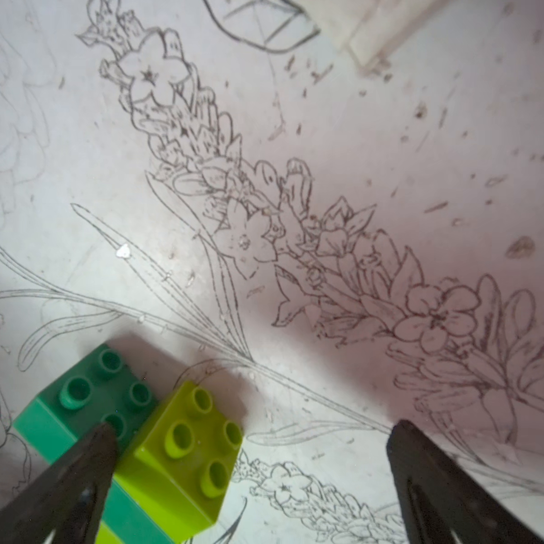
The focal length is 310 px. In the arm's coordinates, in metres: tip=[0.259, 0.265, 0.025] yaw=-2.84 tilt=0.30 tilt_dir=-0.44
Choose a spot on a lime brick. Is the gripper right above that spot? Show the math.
Lime brick: pixel (173, 471)
Going straight down, the gripper lands at: (265, 399)
Gap right in the picture ≈ -0.022 m
Gap up in the picture ≈ -0.007 m
Picture right, in the arm's axes = (cos(yaw), sin(yaw)) = (cos(-2.84), sin(-2.84)) = (-0.955, -0.297)
Picture up, in the arm's axes = (-sin(yaw), cos(yaw)) = (0.297, -0.955)
Move = gap right × picture right + gap up × picture up = -0.022 × (-0.955, -0.297) + (-0.007) × (0.297, -0.955) = (0.019, 0.013) m
New position = tip + move = (0.259, 0.265) + (0.019, 0.013) = (0.278, 0.278) m
Distance to move = √(0.019² + 0.013²) = 0.023 m
Lined up (within 0.02 m)? 0.023 ≥ 0.02, so no
